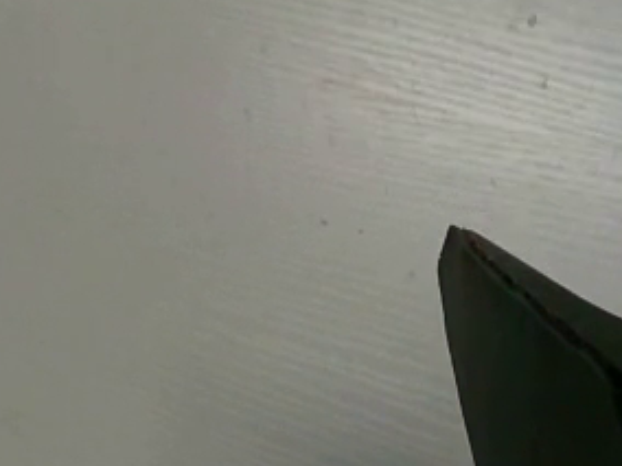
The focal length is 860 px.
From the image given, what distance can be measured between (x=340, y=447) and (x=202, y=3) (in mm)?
176

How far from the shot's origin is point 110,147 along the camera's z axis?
1.122 feet

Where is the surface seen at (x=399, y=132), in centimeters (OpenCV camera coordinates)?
(3.1, -3.7, 31.0)

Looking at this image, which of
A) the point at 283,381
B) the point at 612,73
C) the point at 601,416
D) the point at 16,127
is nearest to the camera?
the point at 601,416

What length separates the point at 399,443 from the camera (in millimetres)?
305

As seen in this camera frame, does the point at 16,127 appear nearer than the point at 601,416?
No

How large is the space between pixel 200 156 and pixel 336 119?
0.182 ft

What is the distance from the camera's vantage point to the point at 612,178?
0.950ft

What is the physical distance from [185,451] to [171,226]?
0.278ft

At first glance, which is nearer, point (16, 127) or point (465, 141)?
point (465, 141)

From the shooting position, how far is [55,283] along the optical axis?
0.346 m

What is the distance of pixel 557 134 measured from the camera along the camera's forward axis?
0.967ft

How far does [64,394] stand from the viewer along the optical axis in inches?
13.46

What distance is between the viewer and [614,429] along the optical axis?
3.40 inches

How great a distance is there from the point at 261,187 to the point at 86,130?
0.081m

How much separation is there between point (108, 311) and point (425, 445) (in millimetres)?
131

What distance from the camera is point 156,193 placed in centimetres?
33.5

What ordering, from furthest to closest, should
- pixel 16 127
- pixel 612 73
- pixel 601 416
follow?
1. pixel 16 127
2. pixel 612 73
3. pixel 601 416

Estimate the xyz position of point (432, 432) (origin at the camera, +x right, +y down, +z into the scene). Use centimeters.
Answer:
(4.1, 6.7, 30.2)

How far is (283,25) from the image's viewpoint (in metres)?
0.324

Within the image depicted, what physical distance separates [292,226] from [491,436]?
198 mm

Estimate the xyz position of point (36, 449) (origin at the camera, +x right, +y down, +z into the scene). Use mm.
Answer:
(-110, 87, 345)

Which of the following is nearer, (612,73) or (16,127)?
(612,73)
